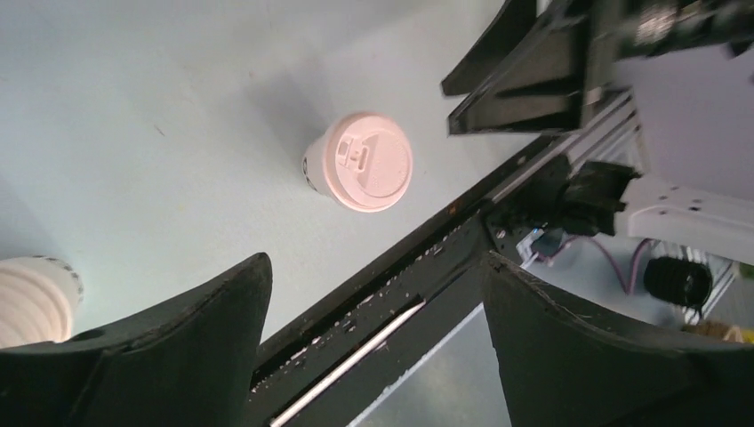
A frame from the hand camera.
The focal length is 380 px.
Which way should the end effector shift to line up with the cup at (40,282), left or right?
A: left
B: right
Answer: A
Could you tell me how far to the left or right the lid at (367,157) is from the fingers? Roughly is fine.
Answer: Left 8 millimeters.
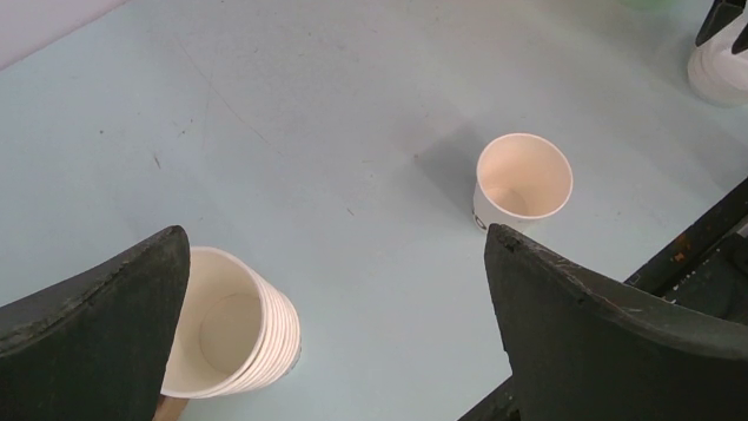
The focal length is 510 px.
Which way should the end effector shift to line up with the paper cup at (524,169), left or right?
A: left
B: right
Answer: B
